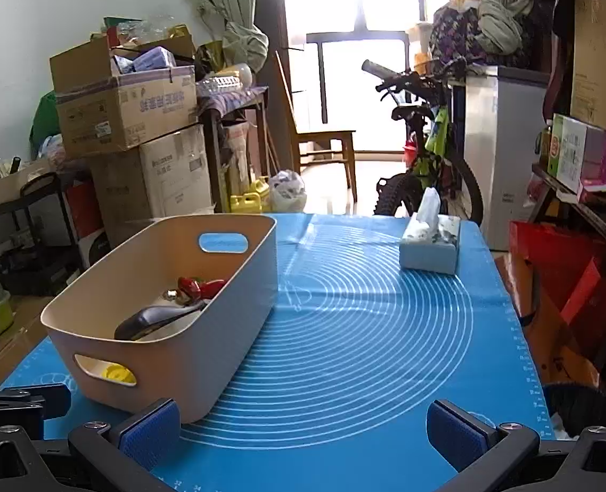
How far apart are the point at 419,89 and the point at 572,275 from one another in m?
0.937

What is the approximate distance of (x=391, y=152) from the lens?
3.408m

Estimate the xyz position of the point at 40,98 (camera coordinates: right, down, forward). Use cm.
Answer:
(-114.8, -70.9, 140.8)

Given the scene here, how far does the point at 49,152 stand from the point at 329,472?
4.889 feet

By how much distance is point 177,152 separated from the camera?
134.6 centimetres

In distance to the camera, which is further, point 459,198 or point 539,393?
point 459,198

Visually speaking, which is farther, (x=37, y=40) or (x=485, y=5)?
(x=485, y=5)

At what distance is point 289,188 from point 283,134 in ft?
1.416

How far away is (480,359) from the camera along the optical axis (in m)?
0.417

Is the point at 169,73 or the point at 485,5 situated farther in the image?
the point at 485,5

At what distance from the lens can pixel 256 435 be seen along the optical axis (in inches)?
13.55

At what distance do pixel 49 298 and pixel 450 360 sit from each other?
1213 mm

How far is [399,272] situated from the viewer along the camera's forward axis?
61.6 cm

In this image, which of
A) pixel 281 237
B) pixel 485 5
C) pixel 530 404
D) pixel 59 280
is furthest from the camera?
pixel 485 5

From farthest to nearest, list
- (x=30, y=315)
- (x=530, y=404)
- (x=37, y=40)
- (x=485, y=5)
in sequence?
(x=485, y=5)
(x=37, y=40)
(x=30, y=315)
(x=530, y=404)

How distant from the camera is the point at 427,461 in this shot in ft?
0.983

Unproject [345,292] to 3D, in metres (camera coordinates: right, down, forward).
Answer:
(0.062, 0.067, 0.573)

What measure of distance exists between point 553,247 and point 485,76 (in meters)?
0.905

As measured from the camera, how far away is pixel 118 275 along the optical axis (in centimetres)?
49.6

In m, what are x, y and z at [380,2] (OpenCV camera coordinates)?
(0.617, -2.062, 2.849)

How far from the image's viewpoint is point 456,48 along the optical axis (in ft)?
6.401

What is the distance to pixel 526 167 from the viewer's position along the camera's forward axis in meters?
1.453

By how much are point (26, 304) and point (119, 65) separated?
32.63 inches
